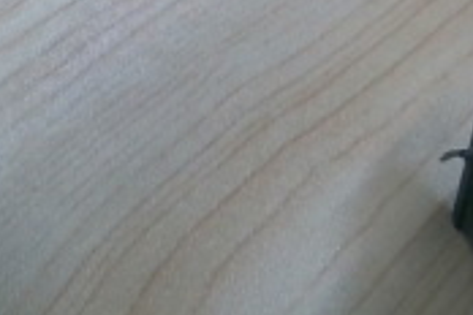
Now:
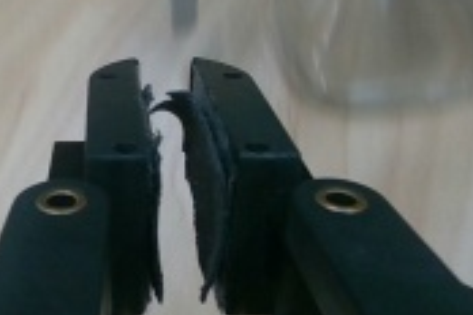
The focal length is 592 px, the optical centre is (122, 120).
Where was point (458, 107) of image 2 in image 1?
out of view
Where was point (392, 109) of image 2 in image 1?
out of view
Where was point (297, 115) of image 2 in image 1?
out of view
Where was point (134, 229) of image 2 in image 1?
on the gripper
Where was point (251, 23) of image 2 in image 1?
out of view
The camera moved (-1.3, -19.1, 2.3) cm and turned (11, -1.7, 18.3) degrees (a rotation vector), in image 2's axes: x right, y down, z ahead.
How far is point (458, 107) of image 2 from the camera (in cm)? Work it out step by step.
Match in image 1: out of view, so can't triangulate
Depth by eye ≈ 19.6 cm
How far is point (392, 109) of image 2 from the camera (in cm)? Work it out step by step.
Match in image 1: out of view, so can't triangulate
Depth by eye ≈ 19.9 cm
